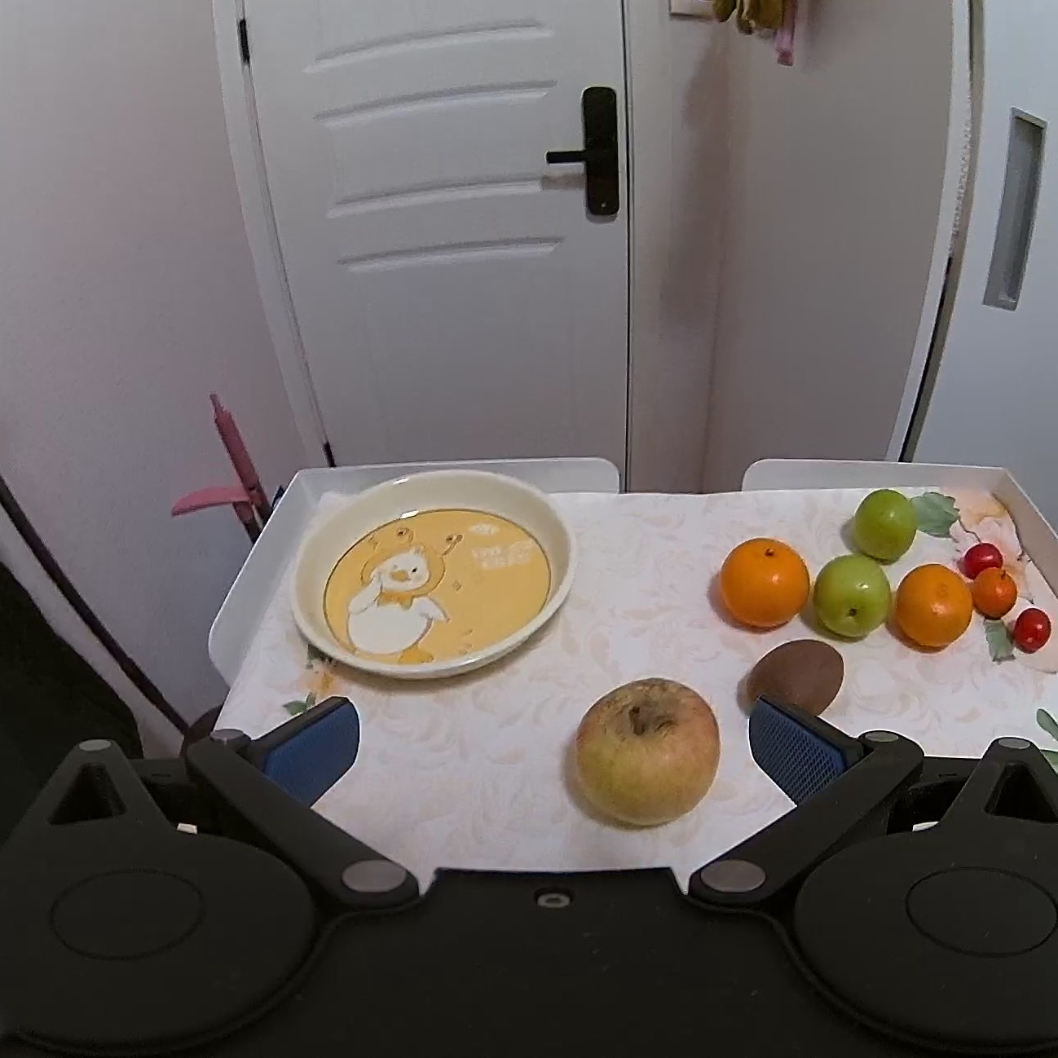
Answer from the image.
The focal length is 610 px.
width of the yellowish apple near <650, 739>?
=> 68mm
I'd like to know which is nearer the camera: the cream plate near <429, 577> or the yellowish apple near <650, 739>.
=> The yellowish apple
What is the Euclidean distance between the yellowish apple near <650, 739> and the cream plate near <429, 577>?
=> 222mm
